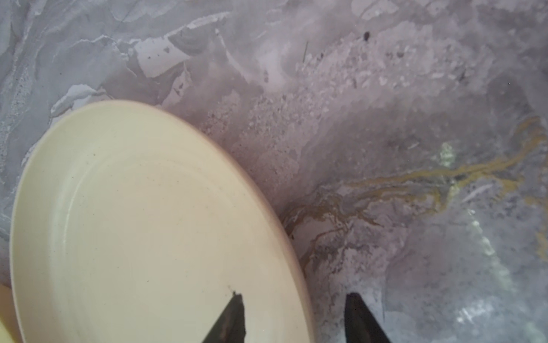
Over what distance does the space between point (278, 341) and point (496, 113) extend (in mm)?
130

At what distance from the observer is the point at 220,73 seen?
0.126 metres

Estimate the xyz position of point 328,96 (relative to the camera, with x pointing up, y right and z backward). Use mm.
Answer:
(30, 23, -104)

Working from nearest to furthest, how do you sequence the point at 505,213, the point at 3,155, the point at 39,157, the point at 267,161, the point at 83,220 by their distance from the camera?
1. the point at 505,213
2. the point at 267,161
3. the point at 39,157
4. the point at 83,220
5. the point at 3,155

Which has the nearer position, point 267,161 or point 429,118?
point 429,118

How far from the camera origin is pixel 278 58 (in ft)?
0.369

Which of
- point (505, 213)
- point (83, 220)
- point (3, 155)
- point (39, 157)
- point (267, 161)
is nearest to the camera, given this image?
point (505, 213)

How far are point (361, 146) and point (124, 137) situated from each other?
12.1 cm

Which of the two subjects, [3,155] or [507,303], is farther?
[3,155]

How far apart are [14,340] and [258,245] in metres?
0.185

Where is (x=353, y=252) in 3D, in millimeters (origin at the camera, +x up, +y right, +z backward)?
(-33, 35, -107)

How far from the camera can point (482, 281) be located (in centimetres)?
8.7

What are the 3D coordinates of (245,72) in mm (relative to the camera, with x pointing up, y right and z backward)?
(44, -13, -120)

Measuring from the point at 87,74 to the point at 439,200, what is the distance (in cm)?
20.8

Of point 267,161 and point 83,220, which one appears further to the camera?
point 83,220

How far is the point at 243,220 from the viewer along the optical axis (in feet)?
0.403

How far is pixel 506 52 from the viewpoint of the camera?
0.254 feet

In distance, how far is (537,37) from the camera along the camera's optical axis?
2.91 inches

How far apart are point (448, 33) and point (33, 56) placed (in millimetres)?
258

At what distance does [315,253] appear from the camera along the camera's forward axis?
0.375 ft

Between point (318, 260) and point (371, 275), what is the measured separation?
0.023 m

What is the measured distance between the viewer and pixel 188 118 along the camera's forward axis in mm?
138

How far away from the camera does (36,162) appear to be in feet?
0.497
